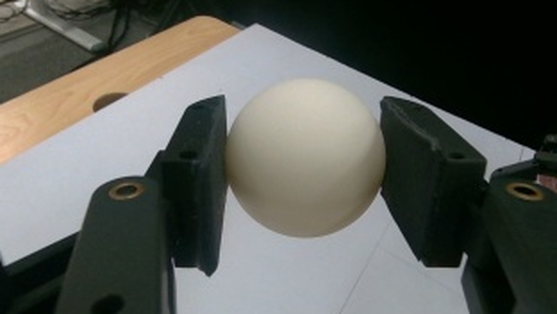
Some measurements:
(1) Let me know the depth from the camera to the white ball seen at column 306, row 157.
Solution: Looks like 9.8 cm.
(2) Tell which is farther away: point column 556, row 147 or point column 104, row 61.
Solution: Point column 104, row 61, it's more distant.
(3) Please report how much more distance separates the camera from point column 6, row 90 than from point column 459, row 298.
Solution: I'd say 111.1 cm.
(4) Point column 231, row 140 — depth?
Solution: About 10.8 cm from the camera.
